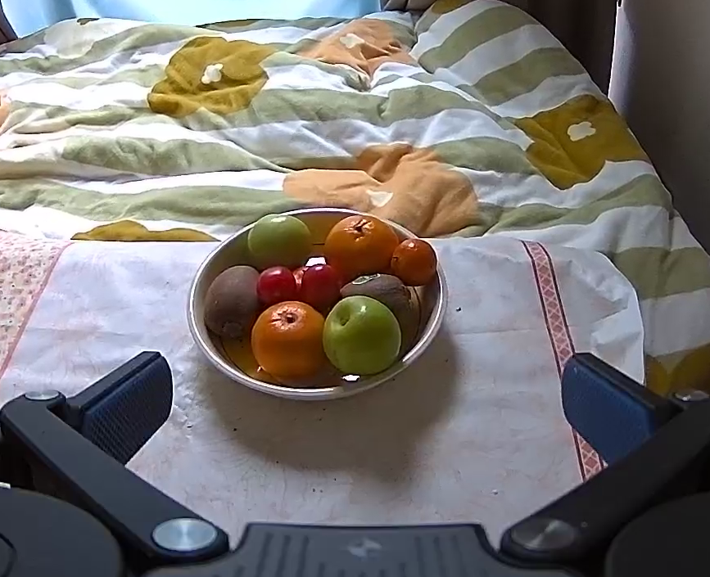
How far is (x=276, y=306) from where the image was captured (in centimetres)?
43.8

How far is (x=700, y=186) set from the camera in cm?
106.1

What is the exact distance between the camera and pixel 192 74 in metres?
1.113

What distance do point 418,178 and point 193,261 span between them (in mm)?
441

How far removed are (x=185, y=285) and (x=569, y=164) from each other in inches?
25.84

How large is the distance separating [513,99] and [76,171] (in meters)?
0.809

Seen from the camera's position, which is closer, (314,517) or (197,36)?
(314,517)

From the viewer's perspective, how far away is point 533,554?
5.9cm

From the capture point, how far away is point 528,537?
6.1 cm

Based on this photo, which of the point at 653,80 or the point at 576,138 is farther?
the point at 653,80

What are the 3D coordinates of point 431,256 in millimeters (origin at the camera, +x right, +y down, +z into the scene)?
(59, -24, 466)

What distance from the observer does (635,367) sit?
16.02 inches

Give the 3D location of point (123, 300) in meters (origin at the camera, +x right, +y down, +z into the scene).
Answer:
(-0.203, 0.014, 0.512)

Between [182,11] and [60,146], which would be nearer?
[60,146]

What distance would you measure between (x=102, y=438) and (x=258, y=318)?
1.103ft

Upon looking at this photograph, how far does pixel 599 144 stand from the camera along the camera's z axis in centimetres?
91.0

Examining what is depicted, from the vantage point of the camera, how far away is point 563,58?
107.9 centimetres
